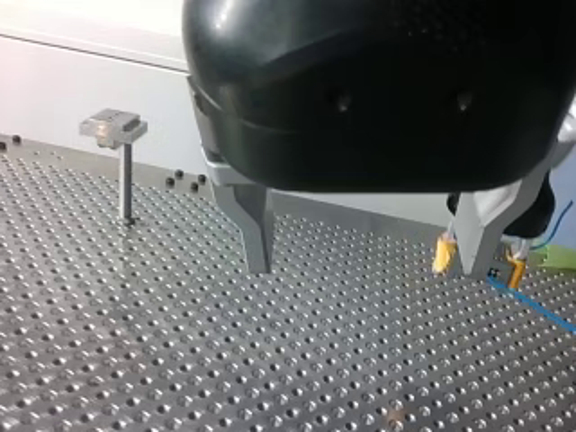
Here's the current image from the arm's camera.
Q1. Guess how far the clip @ (112, 126) is from the lens. Measure in mm. Return JSON.
A1. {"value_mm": 480}

Q2. Is the point at (189, 126) nearer to the camera than the point at (362, 249), or the other way round? Return JSON.
A2. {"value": "point at (362, 249)"}

Q3. Tell me the distance between the camera and the point at (4, 90). Measure in mm. Return JSON.
A3. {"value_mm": 1214}

Q4. how far away is the point at (535, 285) from the camera in this shot
Measure in mm. Return JSON.
A4. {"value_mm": 572}

Q5. I want to know how far the point at (90, 398) is from the camera. Measure in mm. Return JSON.
A5. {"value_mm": 353}

Q6. Which of these is closer to the viewer: the point at (452, 339) or the point at (4, 60)? Return JSON.
A6. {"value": "point at (452, 339)"}

